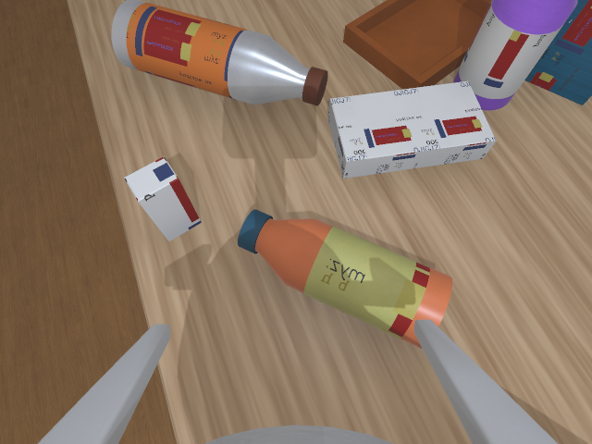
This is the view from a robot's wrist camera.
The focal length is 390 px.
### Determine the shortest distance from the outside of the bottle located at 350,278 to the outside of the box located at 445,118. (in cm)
5.9

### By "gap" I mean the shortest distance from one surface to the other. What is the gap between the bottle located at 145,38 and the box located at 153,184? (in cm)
10.0

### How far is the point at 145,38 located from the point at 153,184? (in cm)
16.0

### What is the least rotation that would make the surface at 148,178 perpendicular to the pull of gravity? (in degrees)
0

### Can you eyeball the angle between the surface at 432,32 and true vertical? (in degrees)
90

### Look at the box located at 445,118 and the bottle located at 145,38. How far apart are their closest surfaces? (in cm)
0.9

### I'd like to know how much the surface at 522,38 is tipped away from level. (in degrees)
90

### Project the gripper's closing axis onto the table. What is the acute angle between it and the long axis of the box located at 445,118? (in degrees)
8

